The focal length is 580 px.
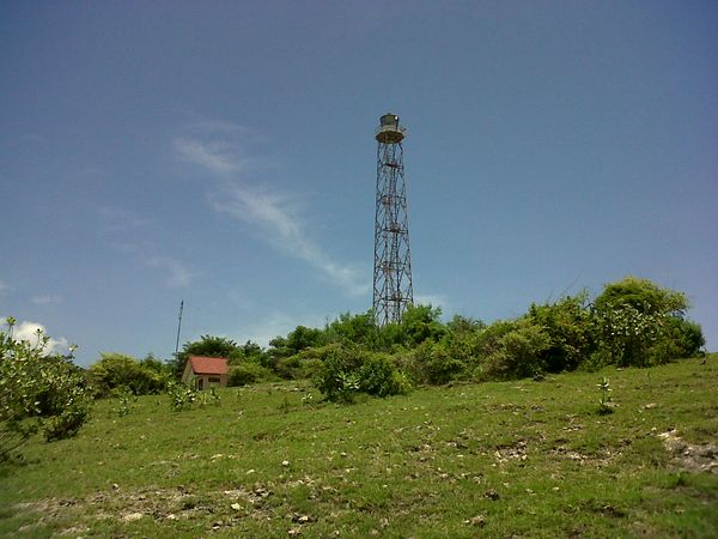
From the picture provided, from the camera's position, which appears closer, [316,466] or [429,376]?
[316,466]

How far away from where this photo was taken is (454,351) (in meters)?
26.8

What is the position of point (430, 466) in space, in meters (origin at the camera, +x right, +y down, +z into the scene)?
(1.36, 3.75, 11.02)

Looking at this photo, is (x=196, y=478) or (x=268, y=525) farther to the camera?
(x=196, y=478)

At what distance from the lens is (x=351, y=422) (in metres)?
16.5

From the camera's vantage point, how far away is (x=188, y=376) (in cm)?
5344

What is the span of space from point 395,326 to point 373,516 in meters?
34.8

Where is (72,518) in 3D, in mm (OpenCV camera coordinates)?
(-5000, 4332, 10102)

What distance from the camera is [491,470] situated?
1046cm

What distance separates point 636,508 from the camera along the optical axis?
314 inches

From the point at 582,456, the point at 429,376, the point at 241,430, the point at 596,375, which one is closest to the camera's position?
the point at 582,456

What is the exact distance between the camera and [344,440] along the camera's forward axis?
1403 cm

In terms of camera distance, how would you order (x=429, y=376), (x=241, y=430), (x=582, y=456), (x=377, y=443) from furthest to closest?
(x=429, y=376) > (x=241, y=430) > (x=377, y=443) > (x=582, y=456)

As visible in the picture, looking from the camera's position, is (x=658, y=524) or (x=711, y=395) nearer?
(x=658, y=524)

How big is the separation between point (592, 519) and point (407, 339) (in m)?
33.8

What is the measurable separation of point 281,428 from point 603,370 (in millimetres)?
12926

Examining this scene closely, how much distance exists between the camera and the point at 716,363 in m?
19.9

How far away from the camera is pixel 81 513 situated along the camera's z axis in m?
10.4

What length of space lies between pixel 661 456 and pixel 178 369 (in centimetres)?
5484

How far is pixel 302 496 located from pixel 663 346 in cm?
1829

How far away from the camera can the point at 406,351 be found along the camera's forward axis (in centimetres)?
3191

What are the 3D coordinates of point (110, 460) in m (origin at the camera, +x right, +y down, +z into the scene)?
(-6.53, 5.02, 15.23)

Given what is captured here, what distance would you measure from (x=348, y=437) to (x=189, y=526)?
5.64m
